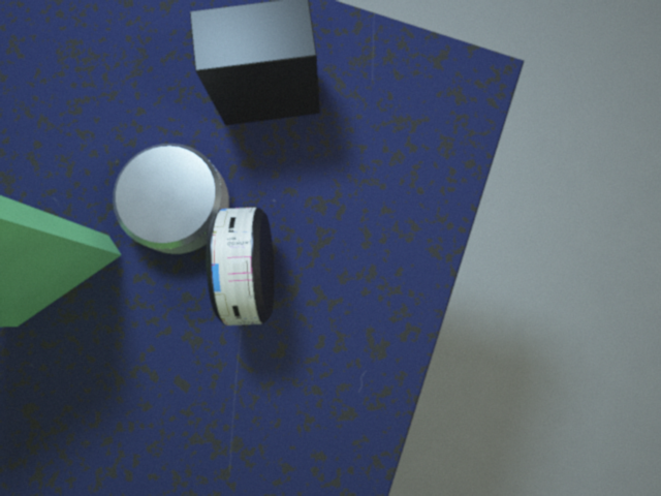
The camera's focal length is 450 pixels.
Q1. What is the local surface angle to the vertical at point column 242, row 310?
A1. 38 degrees.

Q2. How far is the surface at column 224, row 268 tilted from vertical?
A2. 82 degrees.

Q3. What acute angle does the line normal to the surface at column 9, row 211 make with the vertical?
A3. 90 degrees.

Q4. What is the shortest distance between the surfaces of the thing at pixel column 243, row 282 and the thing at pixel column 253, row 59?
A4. 8.7 cm.

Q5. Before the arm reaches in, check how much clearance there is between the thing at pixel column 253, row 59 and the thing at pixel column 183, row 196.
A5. 3.7 cm.

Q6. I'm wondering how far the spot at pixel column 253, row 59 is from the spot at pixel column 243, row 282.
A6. 15.2 cm.

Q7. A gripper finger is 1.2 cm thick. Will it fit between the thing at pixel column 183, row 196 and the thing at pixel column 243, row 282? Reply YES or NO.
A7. NO.

